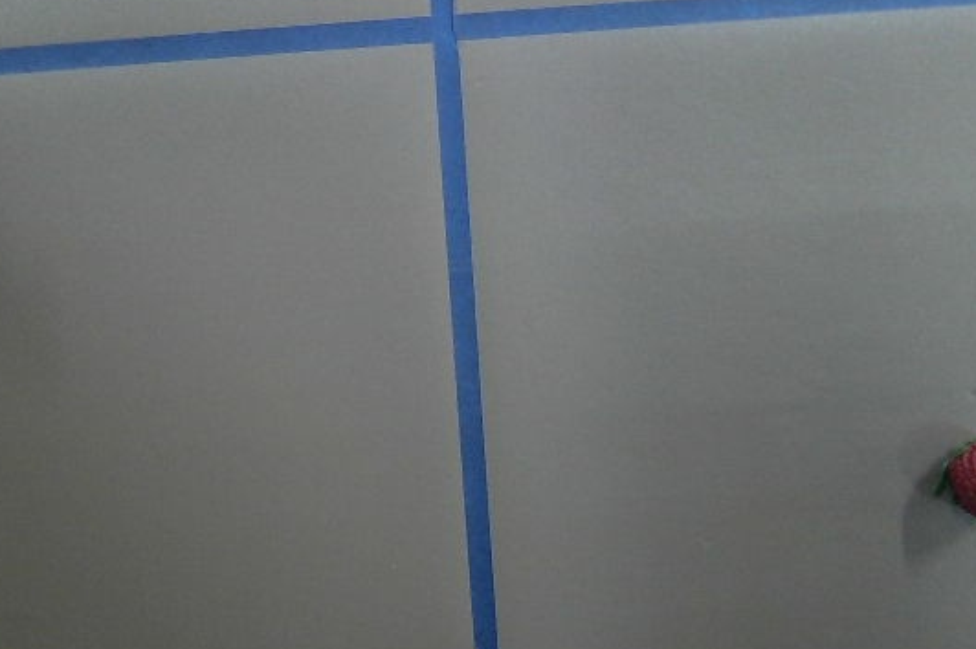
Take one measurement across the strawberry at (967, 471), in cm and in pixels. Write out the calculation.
Physical size ~ 2.7 cm
Edges: (967, 442), (967, 510)
Apparent size = 510 - 442 = 68 px
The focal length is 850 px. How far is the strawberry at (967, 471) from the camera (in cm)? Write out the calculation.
Depth = focal length * physical size / apparent size = 850 * 2.7 / 68 = 33.8 cm
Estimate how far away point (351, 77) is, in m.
0.33
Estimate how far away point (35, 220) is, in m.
0.33
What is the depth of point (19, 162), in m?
0.33
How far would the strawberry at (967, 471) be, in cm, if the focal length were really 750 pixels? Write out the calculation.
Depth = focal length * physical size / apparent size = 750 * 2.7 / 68 = 29.8 cm
